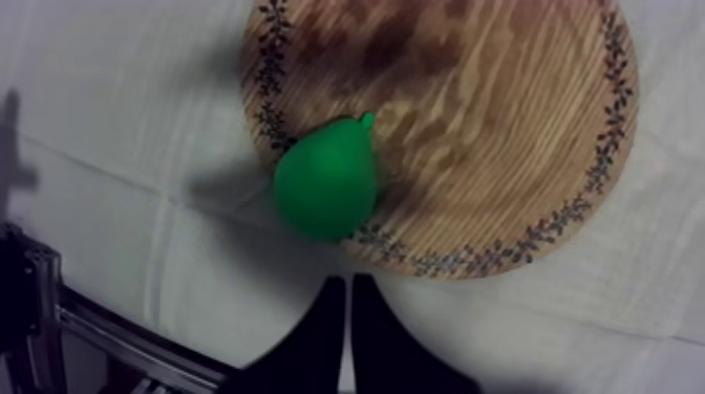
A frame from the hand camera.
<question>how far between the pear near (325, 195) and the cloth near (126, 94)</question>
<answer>20.1 centimetres</answer>
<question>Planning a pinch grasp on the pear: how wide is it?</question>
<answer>6.5 centimetres</answer>
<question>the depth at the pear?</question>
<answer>23.8 centimetres</answer>
